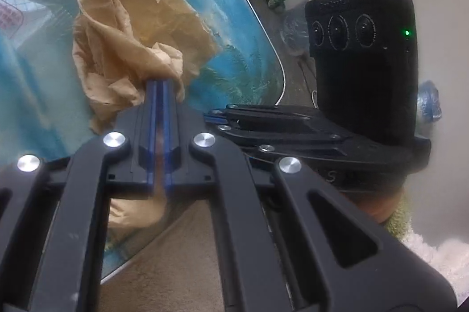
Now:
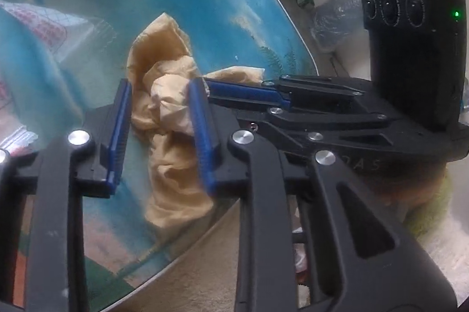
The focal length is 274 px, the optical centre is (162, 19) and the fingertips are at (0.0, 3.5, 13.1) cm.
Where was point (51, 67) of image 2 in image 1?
[7, 53]
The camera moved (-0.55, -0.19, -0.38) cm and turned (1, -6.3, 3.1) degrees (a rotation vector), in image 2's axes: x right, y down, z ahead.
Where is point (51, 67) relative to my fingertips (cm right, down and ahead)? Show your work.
In image 1: (7, 53)
Lens distortion: too large to triangulate
Depth by eye: about 13.7 cm
Right of the camera: about -6.0 cm
Down from the camera: about 2.6 cm
Offset = (right, down, depth) - fingertips = (-6.0, 2.6, 13.7) - (0.0, 3.5, 13.1) = (-6.0, -0.9, 0.6) cm
Between the fingers? no
